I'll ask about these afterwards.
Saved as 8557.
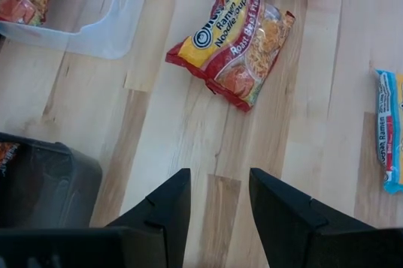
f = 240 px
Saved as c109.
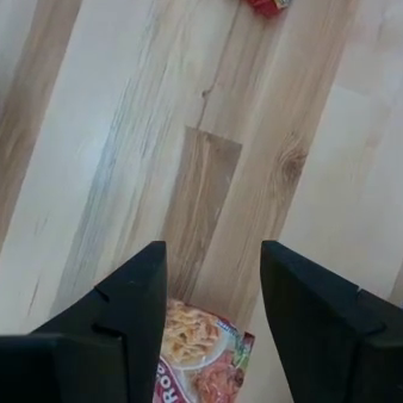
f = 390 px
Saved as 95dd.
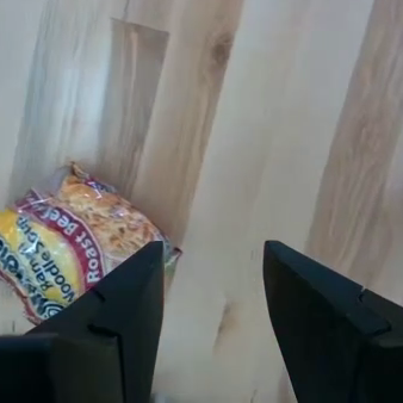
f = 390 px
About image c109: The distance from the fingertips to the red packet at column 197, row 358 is 13.7 centimeters.
